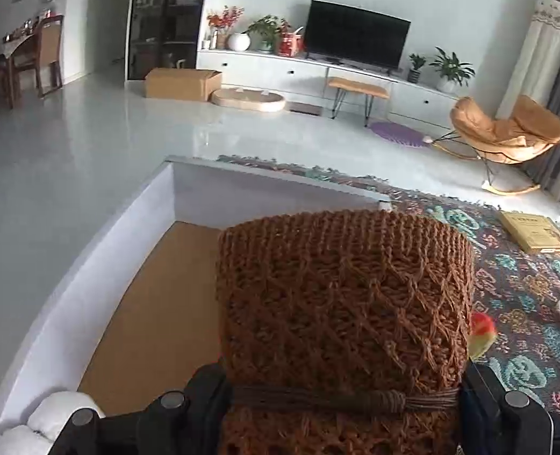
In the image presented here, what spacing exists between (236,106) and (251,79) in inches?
15.33

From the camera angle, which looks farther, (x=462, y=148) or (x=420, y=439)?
(x=462, y=148)

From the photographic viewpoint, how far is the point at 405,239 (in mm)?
81

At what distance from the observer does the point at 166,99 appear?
257.8 cm

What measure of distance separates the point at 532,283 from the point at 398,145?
193.8cm

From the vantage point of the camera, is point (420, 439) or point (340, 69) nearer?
point (420, 439)

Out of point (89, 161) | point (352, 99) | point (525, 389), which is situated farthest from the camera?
point (352, 99)

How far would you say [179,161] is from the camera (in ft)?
1.429

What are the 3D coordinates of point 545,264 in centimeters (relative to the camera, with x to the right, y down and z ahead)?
(53.6, 6.8, 51.4)

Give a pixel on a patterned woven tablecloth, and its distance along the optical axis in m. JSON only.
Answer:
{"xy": [526, 342], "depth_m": 0.361}

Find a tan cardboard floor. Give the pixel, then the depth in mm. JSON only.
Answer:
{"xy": [150, 315], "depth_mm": 356}

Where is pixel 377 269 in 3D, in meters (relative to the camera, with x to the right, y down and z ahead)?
(0.024, 0.011, 0.080)

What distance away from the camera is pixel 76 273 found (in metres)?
0.273

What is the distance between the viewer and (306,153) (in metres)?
1.960

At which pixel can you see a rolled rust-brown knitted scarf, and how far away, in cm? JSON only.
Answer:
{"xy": [344, 310], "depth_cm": 7.9}

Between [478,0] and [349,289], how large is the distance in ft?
10.614

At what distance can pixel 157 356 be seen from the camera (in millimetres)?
316

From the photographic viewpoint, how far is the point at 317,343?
7.8cm

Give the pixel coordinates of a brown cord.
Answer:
[346,399]

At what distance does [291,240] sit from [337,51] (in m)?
2.922

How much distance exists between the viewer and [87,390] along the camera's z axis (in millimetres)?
268
